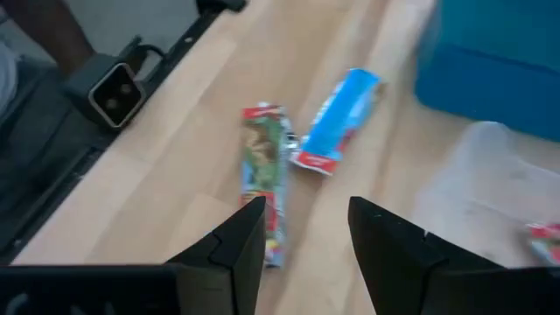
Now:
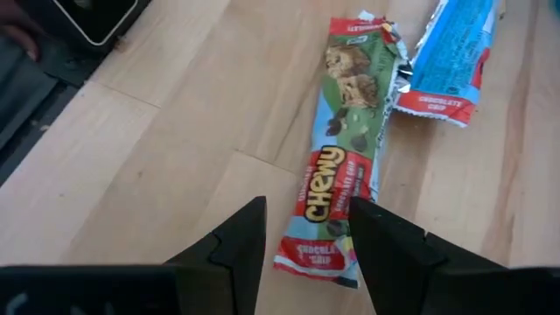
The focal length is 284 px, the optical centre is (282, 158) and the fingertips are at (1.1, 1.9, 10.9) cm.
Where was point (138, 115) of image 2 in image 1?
[138, 169]
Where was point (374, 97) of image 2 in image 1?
[273, 155]
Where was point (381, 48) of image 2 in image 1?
[274, 124]
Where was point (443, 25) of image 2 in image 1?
[331, 111]
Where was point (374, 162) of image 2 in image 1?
[276, 196]
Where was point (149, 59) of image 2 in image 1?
[147, 134]
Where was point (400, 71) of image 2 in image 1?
[288, 135]
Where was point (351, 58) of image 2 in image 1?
[258, 132]
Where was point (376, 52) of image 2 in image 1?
[271, 126]
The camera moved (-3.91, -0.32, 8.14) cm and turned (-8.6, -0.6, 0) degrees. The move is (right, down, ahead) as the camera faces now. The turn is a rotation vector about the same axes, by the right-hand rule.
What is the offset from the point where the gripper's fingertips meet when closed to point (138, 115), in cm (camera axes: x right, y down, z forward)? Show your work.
In image 1: (138, 169)
Lens distortion: small, but the point shifts too little to triangulate reliably
Estimated depth: about 13.2 cm
Right of the camera = (x - centre x) * depth / focal length = (138 - 282) * 13.2 / 284 = -6.7 cm
Down from the camera = (y - centre y) * depth / focal length = (115 - 158) * 13.2 / 284 = -2.0 cm
Offset = (right, down, depth) - fingertips = (-6.7, -2.0, 13.2) - (1.1, 1.9, 10.9) = (-7.8, -3.9, 2.3) cm
If I closed now, would that point be between the fingertips? no
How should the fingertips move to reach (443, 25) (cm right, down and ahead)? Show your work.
In image 1: (331, 111)
Lens distortion: small
Without the rotation = (331, 111) rotated by (8.6, 0.6, 0) degrees = (336, 66)
Parallax in x = 336 - 443 = -107 px
Pixels from centre = 336 - 282 = 54 px
Depth = (focal length * move right - pixels from centre * move ahead) / parallax = (284 * (-3.91) - 54 * 8.14) / (-107) = (-1110.44 - 439.56) / (-107) = -1550 / (-107) = 14.5 cm
Right of the camera = (x - centre x) * depth / focal length = (443 - 282) * 14.5 / 284 = 8.2 cm
Down from the camera = (y - centre y) * depth / focal length = (25 - 158) * 14.5 / 284 = -6.8 cm
Offset = (right, down, depth) - fingertips = (8.2, -6.8, 14.5) - (1.1, 1.9, 10.9) = (7.1, -8.7, 3.6) cm
If I closed now, would that point be between the fingertips? no
